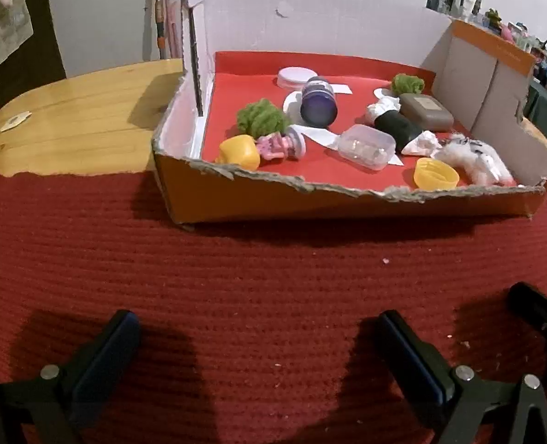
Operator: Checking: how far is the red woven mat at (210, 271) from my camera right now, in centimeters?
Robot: 12.3cm
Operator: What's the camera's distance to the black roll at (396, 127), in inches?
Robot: 7.2in
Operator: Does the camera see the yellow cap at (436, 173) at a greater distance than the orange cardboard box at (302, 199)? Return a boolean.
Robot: true
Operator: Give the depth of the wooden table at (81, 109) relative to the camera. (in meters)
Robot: 0.238m
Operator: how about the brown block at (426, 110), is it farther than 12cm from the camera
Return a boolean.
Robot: true
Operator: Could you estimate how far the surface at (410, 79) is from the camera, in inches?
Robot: 9.4in
